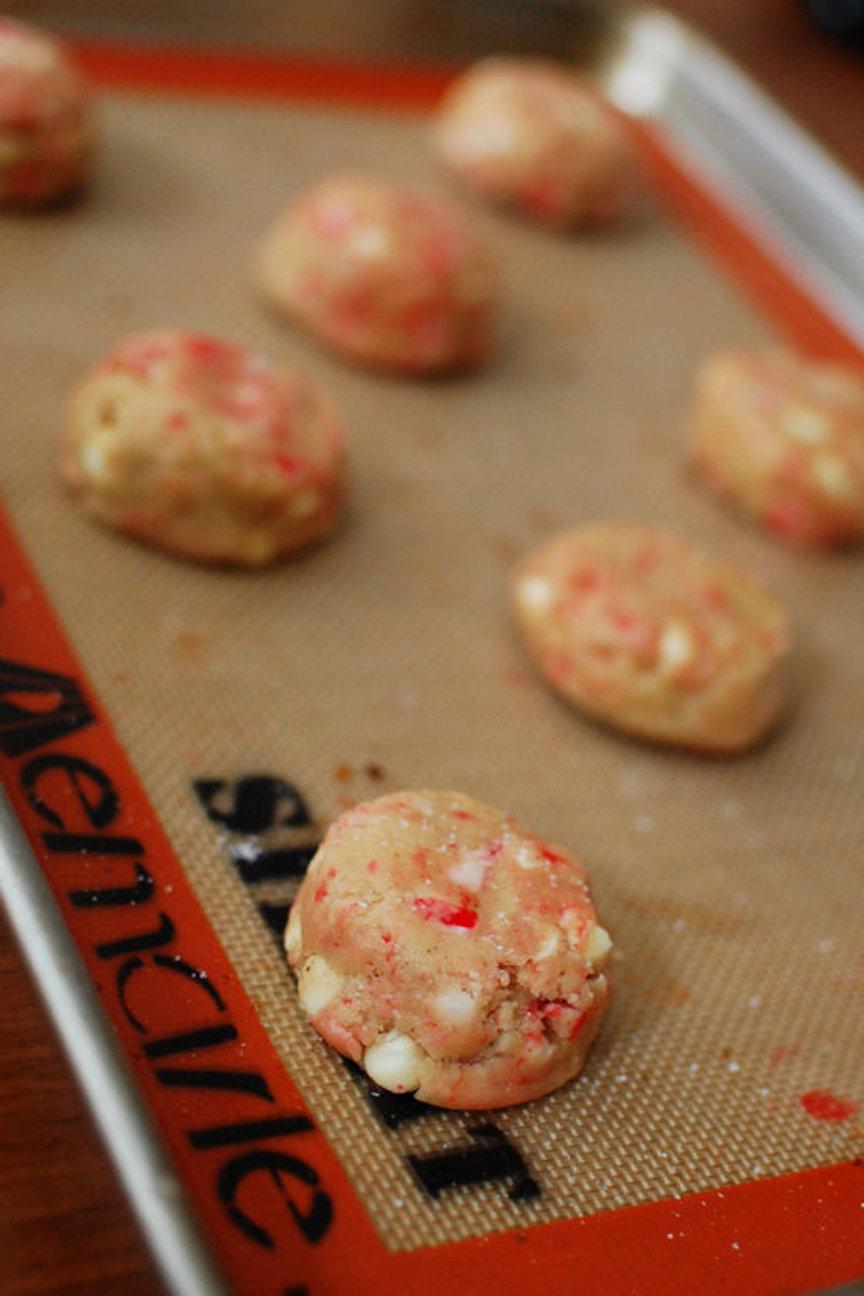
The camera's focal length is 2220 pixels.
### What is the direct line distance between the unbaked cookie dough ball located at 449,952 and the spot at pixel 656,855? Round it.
6cm.

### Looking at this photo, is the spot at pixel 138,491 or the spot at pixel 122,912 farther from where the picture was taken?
The spot at pixel 138,491.

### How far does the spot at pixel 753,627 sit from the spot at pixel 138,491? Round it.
10cm.

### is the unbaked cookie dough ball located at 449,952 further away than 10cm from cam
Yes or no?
Yes.

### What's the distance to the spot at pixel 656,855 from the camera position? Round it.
34cm.

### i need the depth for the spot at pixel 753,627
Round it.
37cm.

